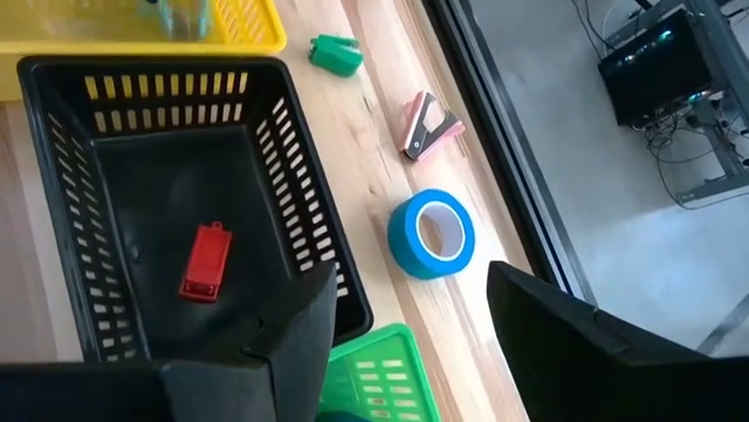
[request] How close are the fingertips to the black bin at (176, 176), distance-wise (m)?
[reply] 0.167 m
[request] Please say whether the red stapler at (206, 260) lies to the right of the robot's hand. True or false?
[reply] false
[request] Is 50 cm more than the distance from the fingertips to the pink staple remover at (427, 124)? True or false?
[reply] true
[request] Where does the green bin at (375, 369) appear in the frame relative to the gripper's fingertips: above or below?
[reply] below
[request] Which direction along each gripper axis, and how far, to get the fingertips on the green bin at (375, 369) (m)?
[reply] 0.014 m left, 0.101 m down and 0.071 m forward
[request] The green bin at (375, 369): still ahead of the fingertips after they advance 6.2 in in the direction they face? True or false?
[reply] false
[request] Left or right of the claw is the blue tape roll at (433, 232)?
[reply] right
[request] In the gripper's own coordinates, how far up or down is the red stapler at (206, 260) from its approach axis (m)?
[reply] 0.033 m down
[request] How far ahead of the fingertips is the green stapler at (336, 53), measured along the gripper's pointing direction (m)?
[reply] 0.206 m
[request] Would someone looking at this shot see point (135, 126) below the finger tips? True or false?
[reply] false
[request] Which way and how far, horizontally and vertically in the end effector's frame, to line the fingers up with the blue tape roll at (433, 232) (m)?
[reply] 0.030 m right and 0.061 m down
